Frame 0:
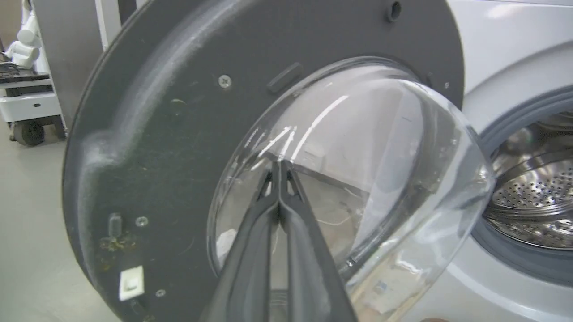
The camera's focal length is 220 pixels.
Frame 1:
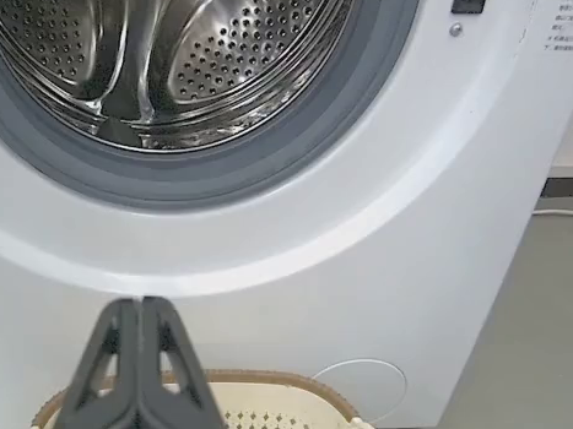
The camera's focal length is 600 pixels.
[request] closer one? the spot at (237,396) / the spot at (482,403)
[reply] the spot at (237,396)
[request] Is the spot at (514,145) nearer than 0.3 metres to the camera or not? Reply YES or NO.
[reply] NO
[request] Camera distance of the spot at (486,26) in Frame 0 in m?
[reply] 0.301 metres
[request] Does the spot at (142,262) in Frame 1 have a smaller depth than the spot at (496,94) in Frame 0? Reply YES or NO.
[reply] NO
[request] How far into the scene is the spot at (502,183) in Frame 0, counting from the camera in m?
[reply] 0.373 metres
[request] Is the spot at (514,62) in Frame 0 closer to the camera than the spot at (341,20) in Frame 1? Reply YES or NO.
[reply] YES
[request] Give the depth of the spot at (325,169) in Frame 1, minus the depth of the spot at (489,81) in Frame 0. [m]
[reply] 0.191 metres
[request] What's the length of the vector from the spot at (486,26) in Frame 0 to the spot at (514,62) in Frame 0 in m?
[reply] 0.066 metres
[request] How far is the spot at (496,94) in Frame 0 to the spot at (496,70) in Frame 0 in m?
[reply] 0.040 metres
